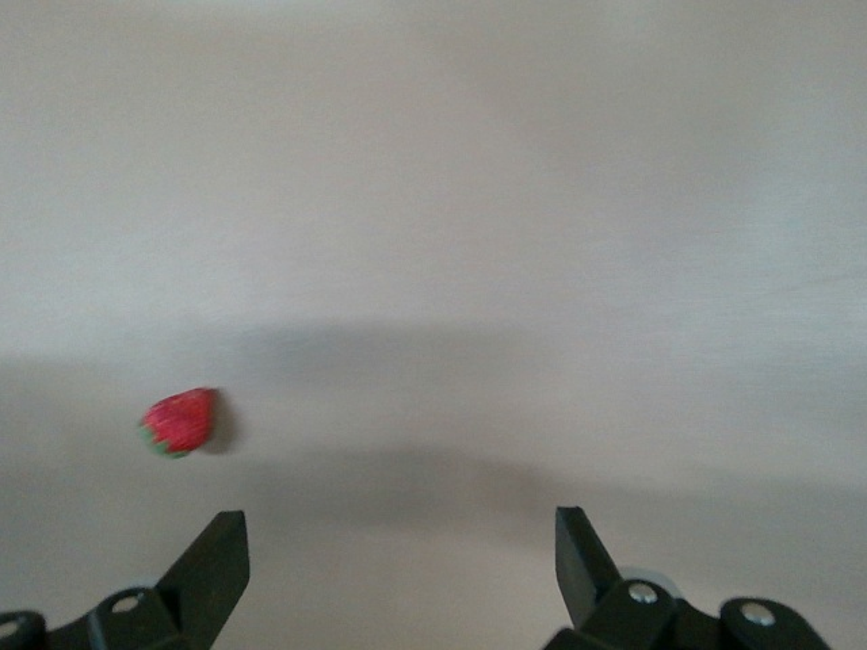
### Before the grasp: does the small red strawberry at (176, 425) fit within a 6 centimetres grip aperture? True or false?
True

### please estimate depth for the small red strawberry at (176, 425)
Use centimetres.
26.8 centimetres

